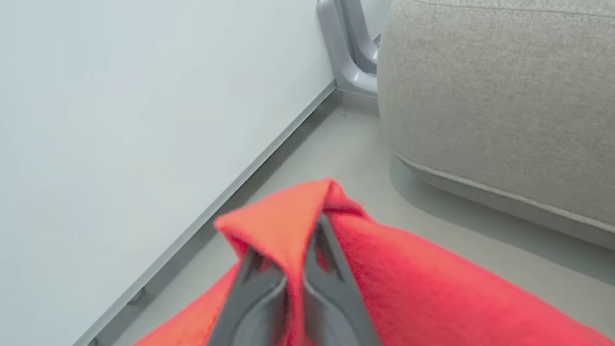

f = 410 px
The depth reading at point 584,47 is 35.4 cm.
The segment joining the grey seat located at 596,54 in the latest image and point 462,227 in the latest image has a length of 31.7 cm.
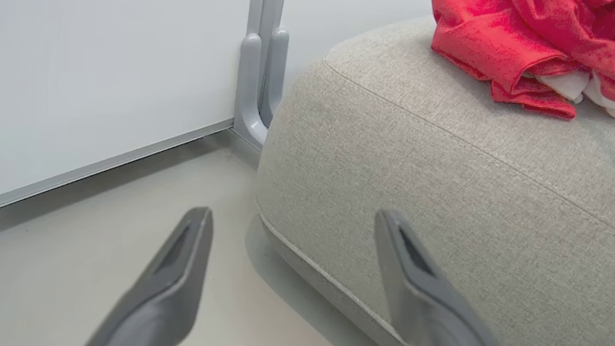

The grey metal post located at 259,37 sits 70.7 cm from the camera.
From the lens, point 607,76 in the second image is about 34.5 cm away.
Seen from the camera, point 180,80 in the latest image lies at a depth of 62.3 cm.
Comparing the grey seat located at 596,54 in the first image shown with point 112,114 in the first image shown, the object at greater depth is point 112,114 in the first image shown.
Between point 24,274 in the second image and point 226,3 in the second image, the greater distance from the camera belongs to point 226,3 in the second image.
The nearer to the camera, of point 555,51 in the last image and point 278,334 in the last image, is point 555,51 in the last image.
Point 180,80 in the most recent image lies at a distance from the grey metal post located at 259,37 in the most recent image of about 16.9 cm.
